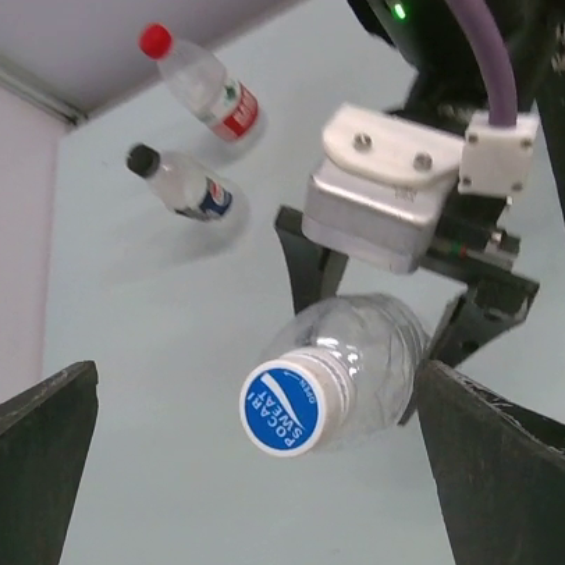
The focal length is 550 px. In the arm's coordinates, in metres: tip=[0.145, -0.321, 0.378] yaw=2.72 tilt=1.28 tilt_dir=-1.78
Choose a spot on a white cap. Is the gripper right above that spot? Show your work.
White cap: at (295, 397)
Going straight down, the gripper lands at: (283, 380)
Gap right in the image ≈ 0.002 m
Gap up in the image ≈ -0.005 m
Image right, in the arm's axes = (cos(yaw), sin(yaw)) = (cos(2.72), sin(2.72)) = (-0.912, 0.409)
Image up, in the arm's axes = (-sin(yaw), cos(yaw)) = (-0.409, -0.912)
Move = gap right × image right + gap up × image up = 0.002 × (-0.912, 0.409) + (-0.005) × (-0.409, -0.912) = (0.000, 0.005) m
Target = tip + move = (0.145, -0.321) + (0.000, 0.005) = (0.145, -0.316) m
Distance to move = √(0.000² + 0.005²) = 0.005 m
Lined up (within 0.02 m)? 0.005 < 0.02, so yes
